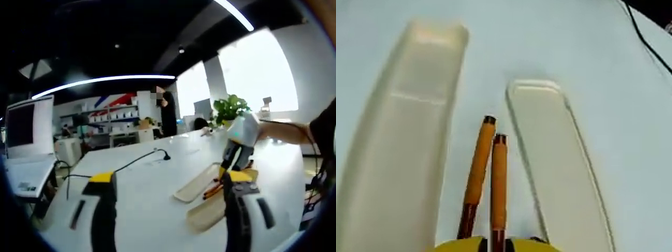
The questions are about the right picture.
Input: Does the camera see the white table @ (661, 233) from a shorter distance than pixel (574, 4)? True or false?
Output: True
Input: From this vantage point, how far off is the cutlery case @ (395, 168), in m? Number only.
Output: 0.122
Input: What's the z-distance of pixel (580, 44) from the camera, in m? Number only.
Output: 0.259
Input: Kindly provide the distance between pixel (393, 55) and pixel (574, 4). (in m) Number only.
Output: 0.305
